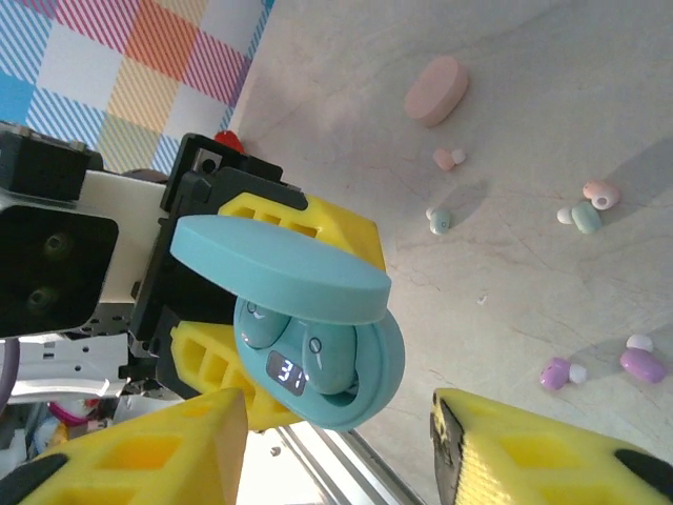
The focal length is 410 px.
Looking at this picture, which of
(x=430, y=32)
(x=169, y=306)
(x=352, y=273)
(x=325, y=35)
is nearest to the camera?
(x=352, y=273)

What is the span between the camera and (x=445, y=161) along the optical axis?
352 millimetres

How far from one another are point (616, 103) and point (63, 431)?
93.8cm

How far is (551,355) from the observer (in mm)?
277

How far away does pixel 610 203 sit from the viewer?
0.258 metres

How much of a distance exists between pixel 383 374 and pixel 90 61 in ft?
2.183

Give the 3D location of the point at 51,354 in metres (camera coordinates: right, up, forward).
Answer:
(-0.258, -0.092, 0.376)

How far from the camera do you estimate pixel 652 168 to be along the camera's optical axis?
25.5 cm

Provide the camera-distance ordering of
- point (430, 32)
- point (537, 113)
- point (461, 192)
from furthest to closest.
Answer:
point (430, 32), point (461, 192), point (537, 113)

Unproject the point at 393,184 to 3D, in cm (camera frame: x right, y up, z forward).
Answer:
(6.0, 6.7, 40.2)

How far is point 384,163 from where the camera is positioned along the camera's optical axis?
0.416 metres

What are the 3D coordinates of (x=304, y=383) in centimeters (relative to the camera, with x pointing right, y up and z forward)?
(-0.8, -3.6, 11.5)

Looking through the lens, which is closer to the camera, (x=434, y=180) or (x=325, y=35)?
(x=434, y=180)

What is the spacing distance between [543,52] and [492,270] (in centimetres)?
17.5

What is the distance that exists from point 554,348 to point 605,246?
0.244 ft

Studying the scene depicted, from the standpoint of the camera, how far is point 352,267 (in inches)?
3.90

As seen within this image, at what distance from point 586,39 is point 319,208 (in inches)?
11.39

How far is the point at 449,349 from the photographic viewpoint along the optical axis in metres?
0.330

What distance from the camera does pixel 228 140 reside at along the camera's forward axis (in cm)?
59.8

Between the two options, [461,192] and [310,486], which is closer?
[461,192]

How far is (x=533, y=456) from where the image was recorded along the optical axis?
0.071 m

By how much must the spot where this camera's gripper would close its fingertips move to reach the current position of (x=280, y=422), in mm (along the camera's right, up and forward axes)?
(-18, -18, 37)

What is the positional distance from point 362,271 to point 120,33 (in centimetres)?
66.1

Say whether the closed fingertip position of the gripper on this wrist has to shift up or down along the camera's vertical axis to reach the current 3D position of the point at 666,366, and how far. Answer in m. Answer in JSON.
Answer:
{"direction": "down", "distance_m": 0.029}

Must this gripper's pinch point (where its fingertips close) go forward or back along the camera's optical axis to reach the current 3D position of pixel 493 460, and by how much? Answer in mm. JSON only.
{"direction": "back", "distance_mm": 32}

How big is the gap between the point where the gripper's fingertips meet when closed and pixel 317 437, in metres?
0.354

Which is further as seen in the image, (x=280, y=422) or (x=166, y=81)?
(x=166, y=81)
